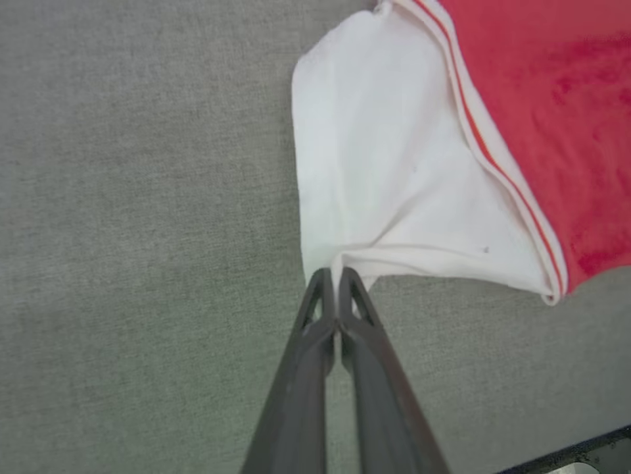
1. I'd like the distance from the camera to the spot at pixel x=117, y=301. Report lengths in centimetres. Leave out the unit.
15.7
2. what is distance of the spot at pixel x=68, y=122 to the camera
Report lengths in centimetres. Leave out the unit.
14.8
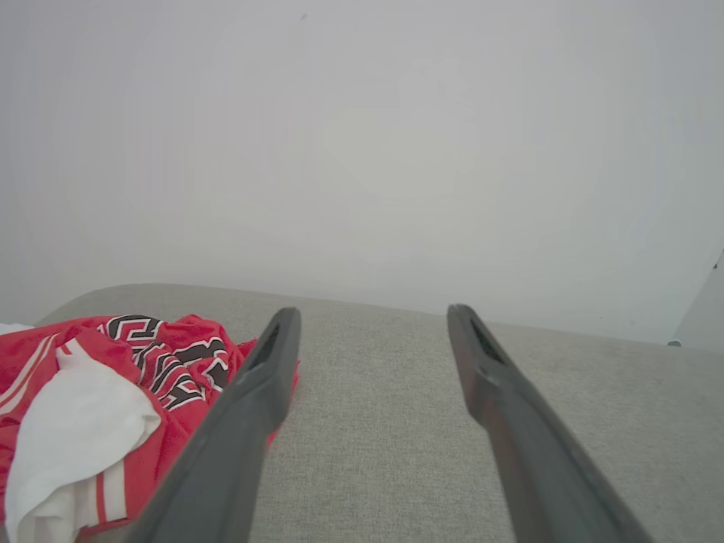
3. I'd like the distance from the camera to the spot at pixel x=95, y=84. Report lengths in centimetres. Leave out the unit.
49.4
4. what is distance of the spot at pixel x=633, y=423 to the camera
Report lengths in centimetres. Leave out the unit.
32.2
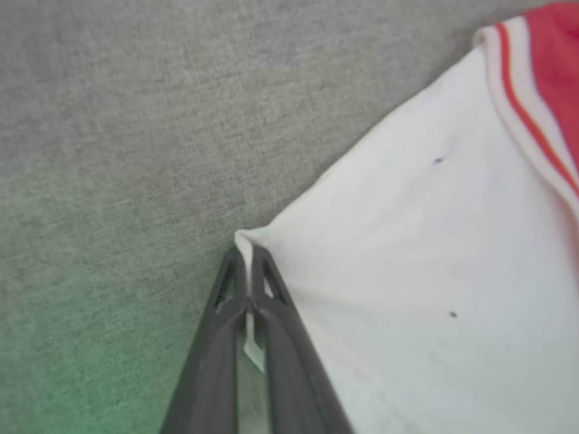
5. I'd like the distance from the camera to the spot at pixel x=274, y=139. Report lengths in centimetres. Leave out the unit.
10.7
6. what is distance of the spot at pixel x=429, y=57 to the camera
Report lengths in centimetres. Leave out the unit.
13.1
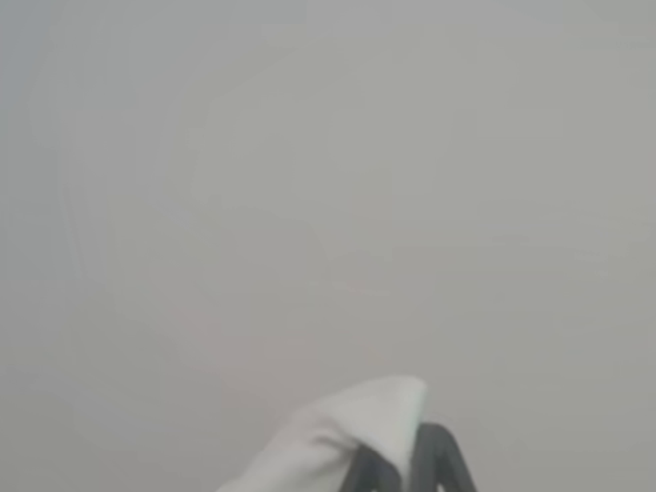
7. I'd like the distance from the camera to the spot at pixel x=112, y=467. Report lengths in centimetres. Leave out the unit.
52.6
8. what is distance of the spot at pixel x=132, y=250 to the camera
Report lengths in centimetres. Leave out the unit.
46.7
